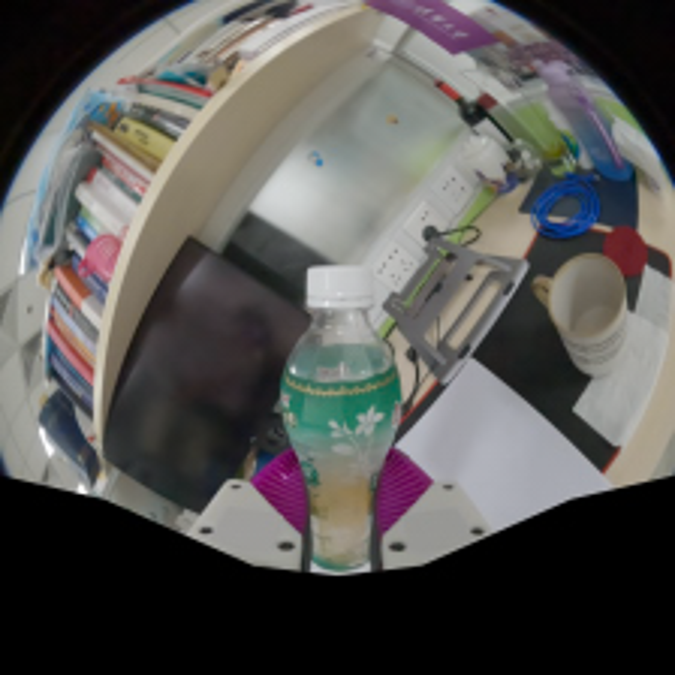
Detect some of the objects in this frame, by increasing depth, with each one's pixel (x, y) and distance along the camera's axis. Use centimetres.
1. white paper sheet: [483, 438], 25.6 cm
2. black desk mat: [522, 348], 26.9 cm
3. black monitor: [200, 375], 44.6 cm

